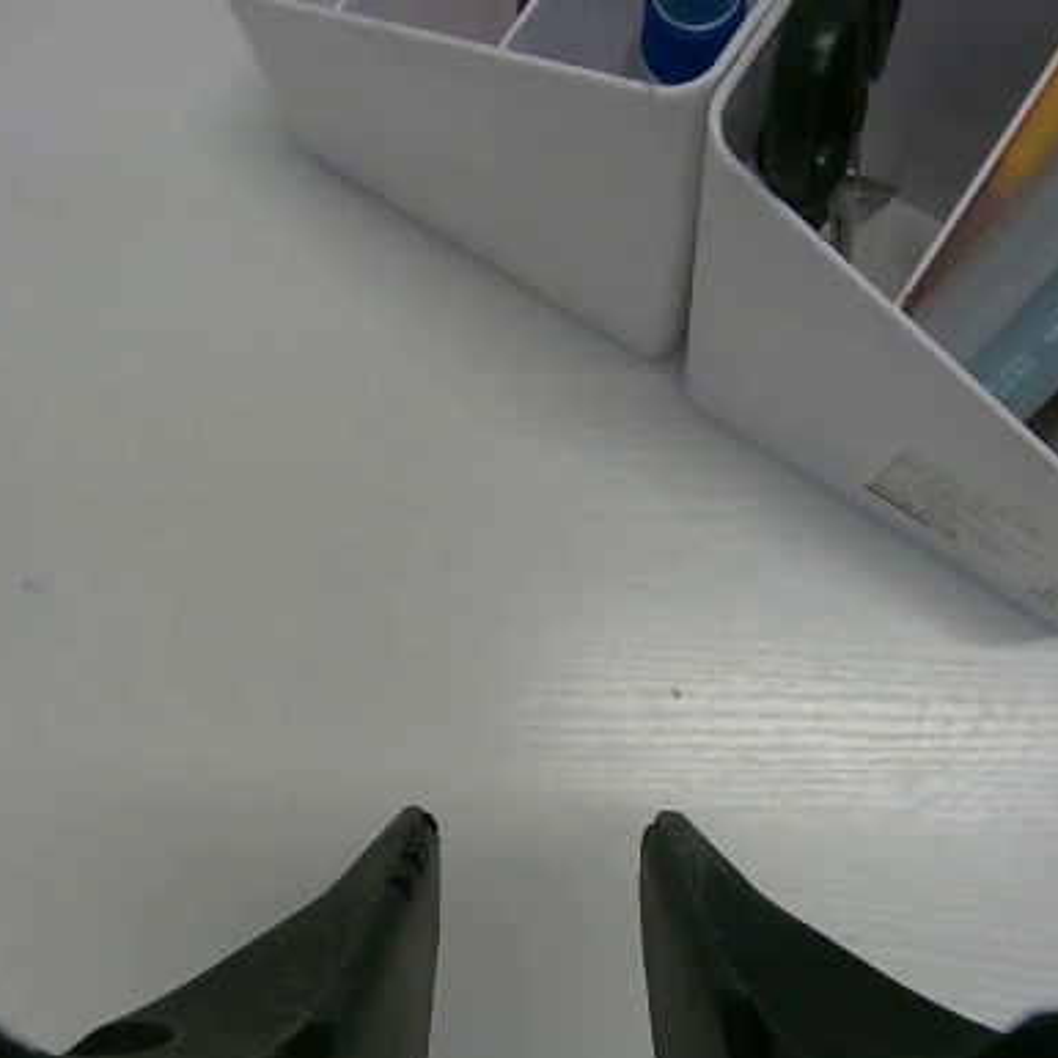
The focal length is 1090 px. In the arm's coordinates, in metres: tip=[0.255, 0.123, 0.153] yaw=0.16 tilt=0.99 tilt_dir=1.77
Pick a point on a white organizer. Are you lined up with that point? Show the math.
White organizer: at (498, 125)
Spot straight below the gripper: (583, 831)
Error right in the image ≈ -0.013 m
Error up in the image ≈ 0.161 m
Image right, in the arm's axes = (cos(yaw), sin(yaw)) = (cos(0.16), sin(0.16)) = (0.987, 0.159)
Image up, in the arm's axes = (-sin(yaw), cos(yaw)) = (-0.159, 0.987)
Move = error right · image right + error up · image up = -0.013 · (0.987, 0.159) + 0.161 · (-0.159, 0.987) = (-0.038, 0.157) m
Goal = tip + move = (0.255, 0.123) + (-0.038, 0.157) = (0.217, 0.280) m
Distance to move = √((-0.038)² + 0.157²) = 0.162 m
Lined up (within 0.02 m)? 0.162 ≥ 0.02, so no
